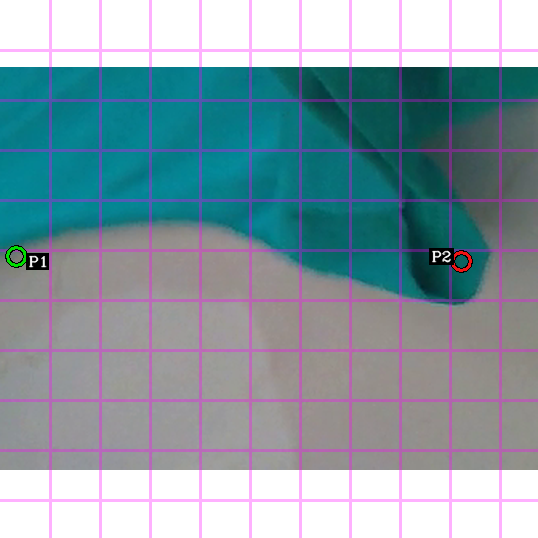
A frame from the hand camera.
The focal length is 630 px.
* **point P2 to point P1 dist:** 234 mm
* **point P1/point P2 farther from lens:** Point P1
